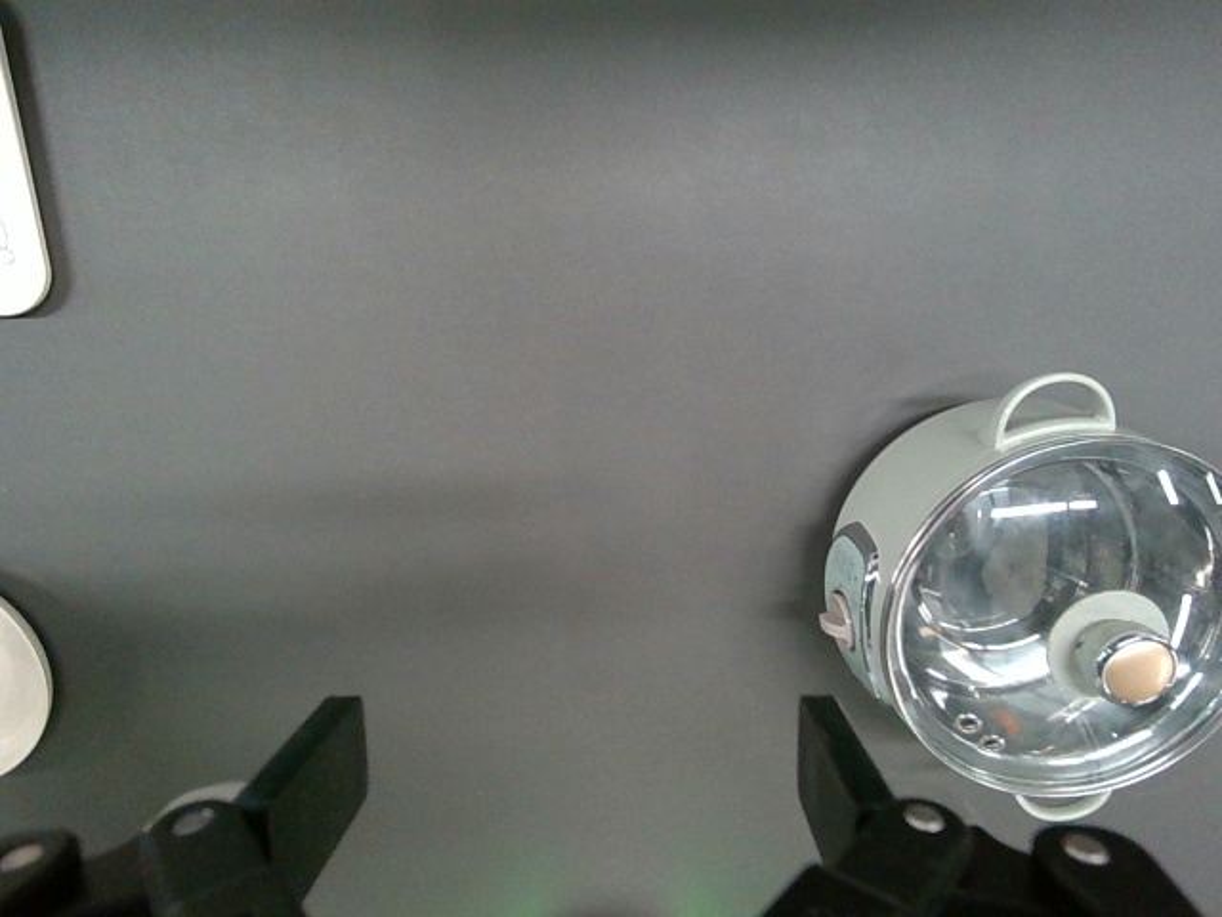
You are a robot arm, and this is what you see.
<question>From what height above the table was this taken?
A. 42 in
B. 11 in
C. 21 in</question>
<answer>C. 21 in</answer>
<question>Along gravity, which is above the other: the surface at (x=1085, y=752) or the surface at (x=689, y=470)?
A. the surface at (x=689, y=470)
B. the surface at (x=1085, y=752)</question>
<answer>B. the surface at (x=1085, y=752)</answer>
